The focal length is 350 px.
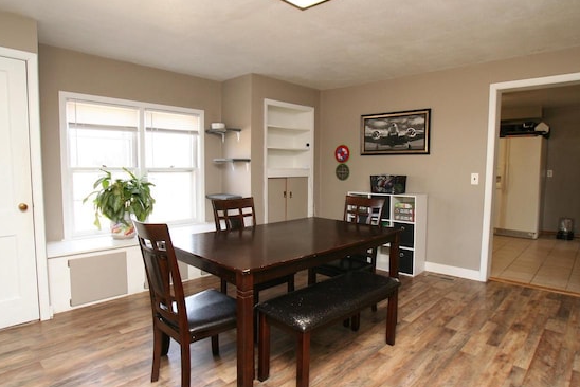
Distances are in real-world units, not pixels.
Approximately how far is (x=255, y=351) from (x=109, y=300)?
65.6 inches

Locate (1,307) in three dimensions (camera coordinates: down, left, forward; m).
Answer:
(0.88, 2.22, 2.70)

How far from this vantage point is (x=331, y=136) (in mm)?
5074

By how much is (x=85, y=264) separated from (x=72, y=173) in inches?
38.9

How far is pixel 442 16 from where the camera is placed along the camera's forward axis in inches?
99.8

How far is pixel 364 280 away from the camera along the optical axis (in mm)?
2457

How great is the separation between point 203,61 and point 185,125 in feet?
3.00

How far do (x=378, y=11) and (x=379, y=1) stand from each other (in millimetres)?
152

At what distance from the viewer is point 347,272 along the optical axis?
2.76m

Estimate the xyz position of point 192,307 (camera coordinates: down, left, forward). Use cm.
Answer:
(66, 57, 202)

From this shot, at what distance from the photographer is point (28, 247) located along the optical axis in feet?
9.12

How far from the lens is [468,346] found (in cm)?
246

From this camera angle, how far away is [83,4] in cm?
239

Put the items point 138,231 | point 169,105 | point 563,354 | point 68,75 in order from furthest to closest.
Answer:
1. point 169,105
2. point 68,75
3. point 563,354
4. point 138,231

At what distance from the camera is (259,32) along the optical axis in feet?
9.41

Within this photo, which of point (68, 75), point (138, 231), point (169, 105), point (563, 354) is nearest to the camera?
point (138, 231)

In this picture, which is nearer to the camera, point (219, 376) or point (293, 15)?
point (219, 376)

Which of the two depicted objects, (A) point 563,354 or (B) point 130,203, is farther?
(B) point 130,203

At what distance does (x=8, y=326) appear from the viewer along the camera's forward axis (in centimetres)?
273

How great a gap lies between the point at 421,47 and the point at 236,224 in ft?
7.83

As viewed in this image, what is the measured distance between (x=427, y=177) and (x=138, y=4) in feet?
11.4

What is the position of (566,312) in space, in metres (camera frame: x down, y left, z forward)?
(1.04, -2.42, 3.01)

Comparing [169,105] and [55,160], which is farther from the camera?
[169,105]
